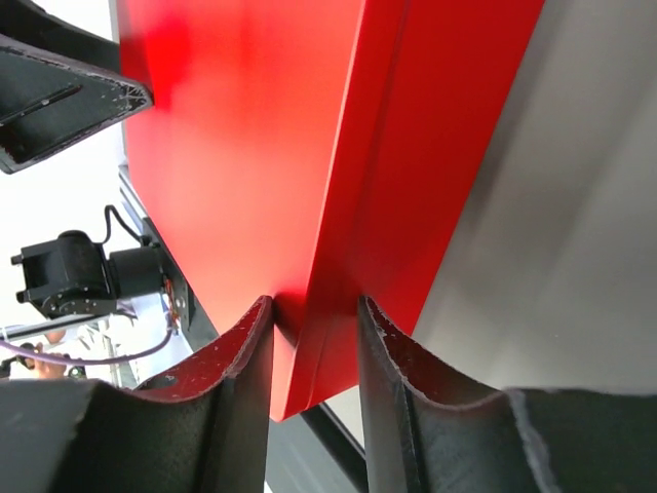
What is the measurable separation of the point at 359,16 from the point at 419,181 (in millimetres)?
53

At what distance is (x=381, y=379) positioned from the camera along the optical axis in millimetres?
93

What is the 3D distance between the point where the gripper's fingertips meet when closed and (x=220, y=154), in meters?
0.073

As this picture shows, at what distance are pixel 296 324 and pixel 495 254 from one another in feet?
0.243

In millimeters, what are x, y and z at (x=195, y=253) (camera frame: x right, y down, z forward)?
(-70, 2, 213)

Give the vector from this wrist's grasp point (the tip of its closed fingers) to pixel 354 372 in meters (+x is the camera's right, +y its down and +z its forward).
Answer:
(0.014, 0.030, 0.015)

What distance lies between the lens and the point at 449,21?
3.88 inches

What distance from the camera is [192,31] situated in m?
0.166

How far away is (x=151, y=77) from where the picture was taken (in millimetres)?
228

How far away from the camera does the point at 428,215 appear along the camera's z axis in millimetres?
137

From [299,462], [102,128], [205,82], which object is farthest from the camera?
[299,462]

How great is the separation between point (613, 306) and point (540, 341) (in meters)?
0.027

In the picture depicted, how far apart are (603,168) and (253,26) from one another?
111 mm

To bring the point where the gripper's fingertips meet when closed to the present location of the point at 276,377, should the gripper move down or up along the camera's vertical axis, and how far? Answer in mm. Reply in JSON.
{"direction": "down", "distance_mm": 27}

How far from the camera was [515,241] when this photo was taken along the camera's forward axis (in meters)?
0.135

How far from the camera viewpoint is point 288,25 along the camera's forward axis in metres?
0.108

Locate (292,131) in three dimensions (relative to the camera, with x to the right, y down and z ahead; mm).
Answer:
(-10, -34, 115)

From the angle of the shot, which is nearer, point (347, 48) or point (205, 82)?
point (347, 48)

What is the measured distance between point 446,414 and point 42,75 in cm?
25.6

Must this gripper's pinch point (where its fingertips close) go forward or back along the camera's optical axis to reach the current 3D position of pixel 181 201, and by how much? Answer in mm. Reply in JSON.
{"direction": "forward", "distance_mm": 71}

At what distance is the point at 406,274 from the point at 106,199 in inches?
29.90

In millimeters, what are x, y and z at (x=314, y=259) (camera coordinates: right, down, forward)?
(-4, 3, 116)

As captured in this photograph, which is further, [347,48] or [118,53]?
[118,53]

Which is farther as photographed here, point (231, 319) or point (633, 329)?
point (231, 319)

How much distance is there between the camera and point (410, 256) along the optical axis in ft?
0.472

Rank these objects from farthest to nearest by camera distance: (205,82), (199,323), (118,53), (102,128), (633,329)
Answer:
(199,323) > (118,53) > (102,128) > (205,82) > (633,329)

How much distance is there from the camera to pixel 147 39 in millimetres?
223
